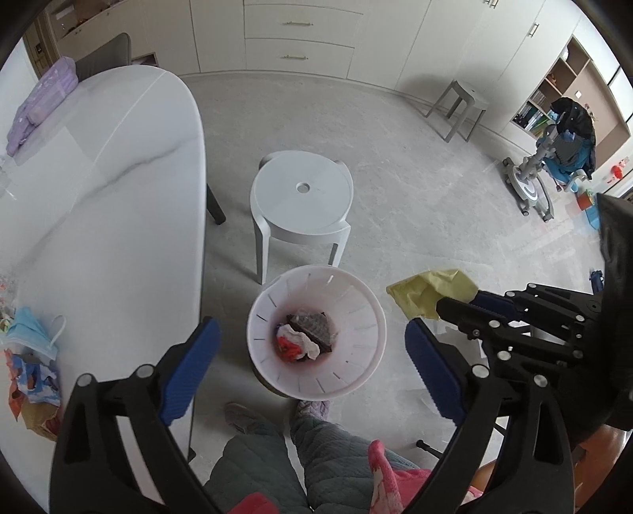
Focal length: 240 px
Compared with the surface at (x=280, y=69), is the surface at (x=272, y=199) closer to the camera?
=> Yes.
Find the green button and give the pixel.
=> I don't see a green button.
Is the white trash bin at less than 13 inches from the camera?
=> No.
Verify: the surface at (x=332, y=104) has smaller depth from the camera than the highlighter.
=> This photo doesn't show any highlighter.
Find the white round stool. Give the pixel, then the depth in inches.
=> (x=303, y=197), 24.5 inches
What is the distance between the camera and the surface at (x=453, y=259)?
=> 43.7 inches, roughly.
